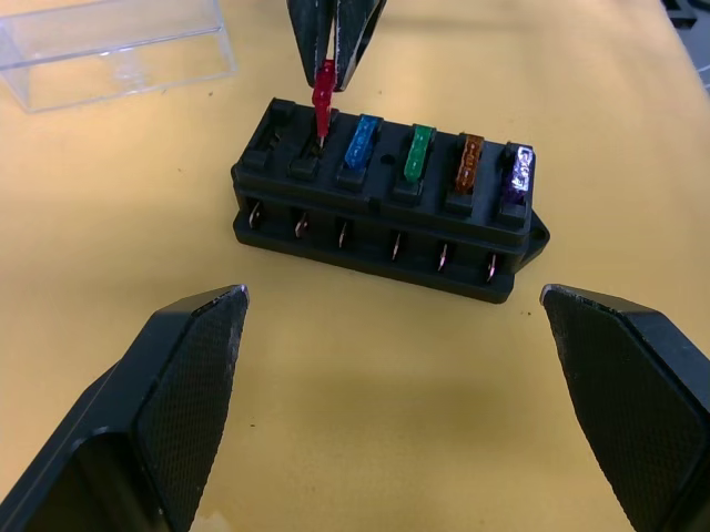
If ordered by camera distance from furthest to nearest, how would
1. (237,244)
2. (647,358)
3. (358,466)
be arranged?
(237,244), (358,466), (647,358)

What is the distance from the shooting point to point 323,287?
155 mm

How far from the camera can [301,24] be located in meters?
0.13

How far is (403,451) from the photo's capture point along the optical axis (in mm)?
123

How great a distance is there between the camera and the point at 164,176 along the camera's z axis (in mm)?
180

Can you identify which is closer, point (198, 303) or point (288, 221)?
point (198, 303)

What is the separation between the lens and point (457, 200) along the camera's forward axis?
0.433 feet

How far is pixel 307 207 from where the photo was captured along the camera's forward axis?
145 mm

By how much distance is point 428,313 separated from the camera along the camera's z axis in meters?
0.15

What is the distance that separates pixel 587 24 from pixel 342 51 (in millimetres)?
174

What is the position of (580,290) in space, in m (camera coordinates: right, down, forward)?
(0.049, 0.007, 0.092)

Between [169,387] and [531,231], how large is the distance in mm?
134

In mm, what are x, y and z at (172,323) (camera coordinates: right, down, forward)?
(-29, 10, 72)

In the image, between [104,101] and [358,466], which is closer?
[358,466]

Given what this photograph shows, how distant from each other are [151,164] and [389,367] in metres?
0.13

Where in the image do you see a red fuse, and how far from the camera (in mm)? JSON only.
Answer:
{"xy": [324, 98], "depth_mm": 133}

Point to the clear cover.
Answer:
(111,50)

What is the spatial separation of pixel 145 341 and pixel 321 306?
8.6cm

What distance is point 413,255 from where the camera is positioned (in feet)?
0.49
